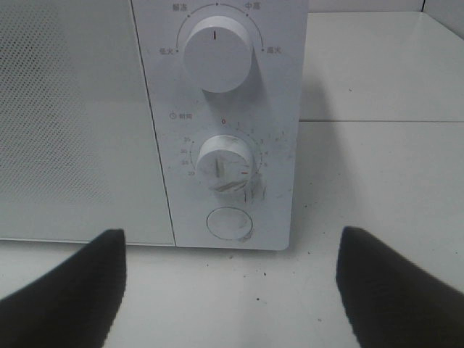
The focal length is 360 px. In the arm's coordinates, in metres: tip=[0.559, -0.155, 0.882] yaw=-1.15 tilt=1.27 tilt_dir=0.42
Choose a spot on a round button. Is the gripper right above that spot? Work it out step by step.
Round button: pixel (230, 222)
Going straight down, the gripper lands: below the image
Error right in the image ≈ 0.001 m
Error up in the image ≈ 0.117 m
Image right, in the arm's axes = (cos(yaw), sin(yaw)) = (cos(-1.15), sin(-1.15)) = (0.408, -0.913)
Image up, in the arm's axes = (-sin(yaw), cos(yaw)) = (0.913, 0.408)
Move = error right × image right + error up × image up = 0.001 × (0.408, -0.913) + 0.117 × (0.913, 0.408) = (0.107, 0.047) m
Goal = tip + move = (0.559, -0.155) + (0.107, 0.047) = (0.666, -0.108) m
Length of the move = √(0.107² + 0.047²) = 0.117 m
Lined up (within 0.02 m)? 0.117 ≥ 0.02, so no
